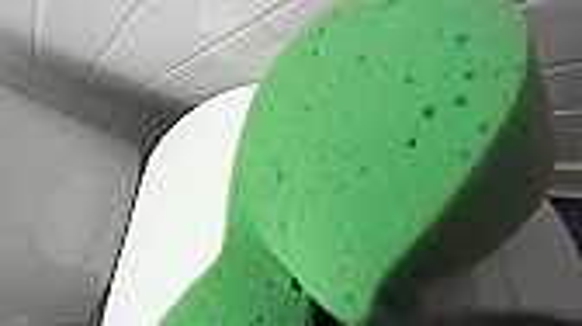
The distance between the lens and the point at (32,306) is 47 cm.
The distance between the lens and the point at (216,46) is 32 cm.
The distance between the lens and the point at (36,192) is 46 cm.
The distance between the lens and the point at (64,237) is 48 cm.
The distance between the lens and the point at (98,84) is 59 cm.
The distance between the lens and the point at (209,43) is 32 cm.
